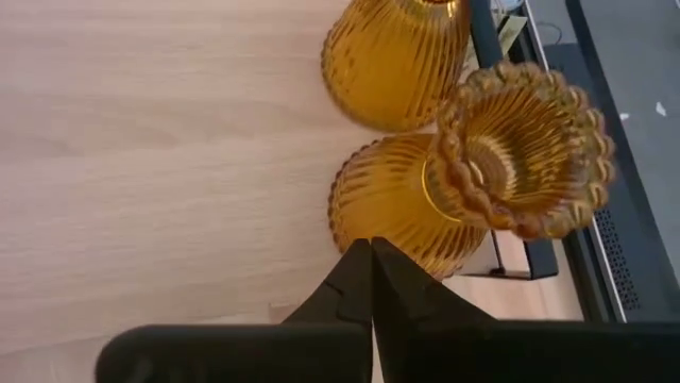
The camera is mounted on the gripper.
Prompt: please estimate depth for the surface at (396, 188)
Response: 4.9 in

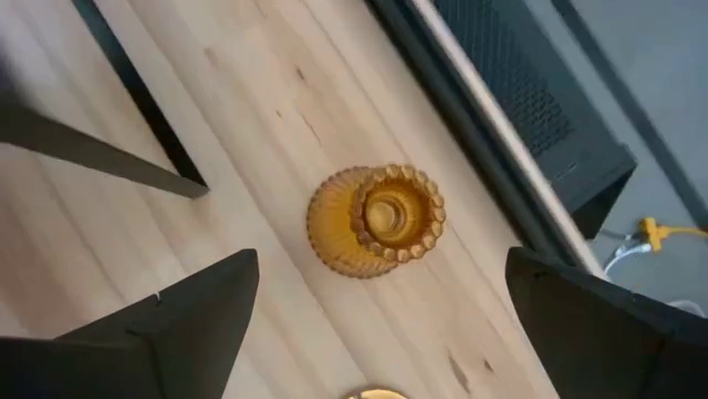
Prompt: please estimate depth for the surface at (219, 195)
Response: 8.7 in

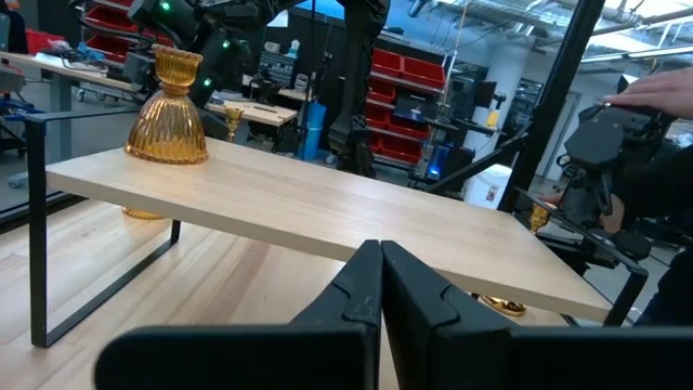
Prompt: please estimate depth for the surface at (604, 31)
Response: 140.9 in

